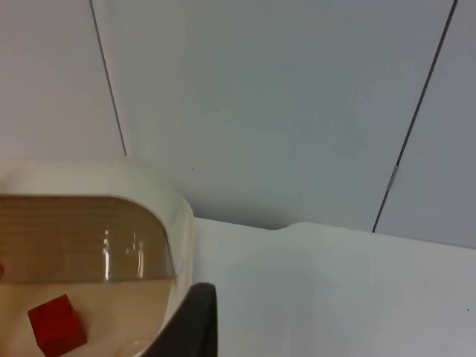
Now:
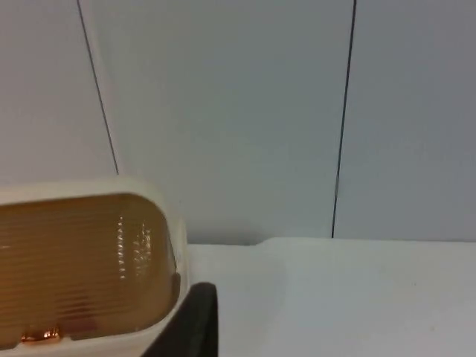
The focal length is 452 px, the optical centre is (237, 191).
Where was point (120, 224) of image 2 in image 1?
[102, 231]
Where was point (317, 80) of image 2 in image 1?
[398, 45]
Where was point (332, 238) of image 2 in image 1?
[373, 232]
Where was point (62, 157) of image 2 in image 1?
[54, 97]
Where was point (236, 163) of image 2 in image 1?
[268, 135]
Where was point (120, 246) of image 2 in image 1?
[101, 259]
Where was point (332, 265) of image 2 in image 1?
[368, 269]
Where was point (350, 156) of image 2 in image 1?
[419, 146]
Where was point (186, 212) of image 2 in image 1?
[200, 179]
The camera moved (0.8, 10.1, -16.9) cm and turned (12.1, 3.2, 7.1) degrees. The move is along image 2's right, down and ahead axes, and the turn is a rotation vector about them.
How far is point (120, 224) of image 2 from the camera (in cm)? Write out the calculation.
In image 1: (102, 231)
Lens distortion: small
Without the rotation = (102, 231) rotated by (-12.1, -3.2, -7.1) degrees = (79, 352)
Parallax in y = 352 - 224 = 128 px
Pixels from centre = 352 - 191 = 161 px
Depth = (focal length · move down - pixels from centre · move ahead) / parallax = (452 · 10.1 - 161 · (-16.9)) / 128 = (4565.2 - (-2720.9)) / 128 = 7286.1 / 128 = 56.9 cm
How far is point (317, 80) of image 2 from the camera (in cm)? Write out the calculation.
In image 1: (398, 45)
Lens distortion: small
Without the rotation = (398, 45) rotated by (-12.1, -3.2, -7.1) degrees = (351, 131)
Parallax in y = 131 - 80 = 51 px
Pixels from centre = 131 - 191 = -60 px
Depth = (focal length · move down - pixels from centre · move ahead) / parallax = (452 · 10.1 - (-60) · (-16.9)) / 51 = (4565.2 - 1014) / 51 = 3551.2 / 51 = 69.6 cm
